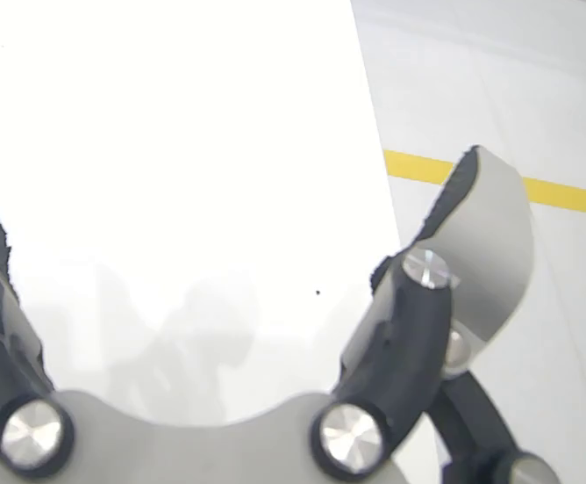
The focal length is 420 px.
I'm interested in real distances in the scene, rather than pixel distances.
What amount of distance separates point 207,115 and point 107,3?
126 mm

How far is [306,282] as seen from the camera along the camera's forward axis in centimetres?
23.9

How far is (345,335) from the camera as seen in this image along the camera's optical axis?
0.234m

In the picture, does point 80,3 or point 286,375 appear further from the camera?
point 80,3

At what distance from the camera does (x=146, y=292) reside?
20.6 cm

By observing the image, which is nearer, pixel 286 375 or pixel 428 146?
pixel 286 375

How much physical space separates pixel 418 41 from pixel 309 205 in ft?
5.413

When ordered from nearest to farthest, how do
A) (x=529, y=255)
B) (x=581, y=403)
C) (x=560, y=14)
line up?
(x=529, y=255) → (x=581, y=403) → (x=560, y=14)

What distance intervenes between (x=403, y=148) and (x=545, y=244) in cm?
46.3

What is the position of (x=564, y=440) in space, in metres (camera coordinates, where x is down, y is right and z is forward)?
(0.426, 0.586, 1.119)

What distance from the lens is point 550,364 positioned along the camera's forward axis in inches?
47.08

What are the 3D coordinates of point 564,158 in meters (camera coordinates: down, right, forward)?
(-0.289, 0.919, 1.598)

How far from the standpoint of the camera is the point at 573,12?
2.174 meters

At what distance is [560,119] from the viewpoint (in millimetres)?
1698

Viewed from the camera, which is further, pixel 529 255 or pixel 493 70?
pixel 493 70

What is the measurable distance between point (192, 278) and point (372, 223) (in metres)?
0.114

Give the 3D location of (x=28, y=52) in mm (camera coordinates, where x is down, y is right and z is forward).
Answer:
(-121, -171, 231)

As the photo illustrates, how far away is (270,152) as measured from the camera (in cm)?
26.6

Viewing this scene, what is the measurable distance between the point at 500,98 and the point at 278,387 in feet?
5.644

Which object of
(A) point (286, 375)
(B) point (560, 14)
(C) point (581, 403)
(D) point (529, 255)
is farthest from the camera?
(B) point (560, 14)

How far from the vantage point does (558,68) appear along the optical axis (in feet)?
6.124

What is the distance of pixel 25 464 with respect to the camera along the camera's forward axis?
0.178 ft

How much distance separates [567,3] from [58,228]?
2.780 meters
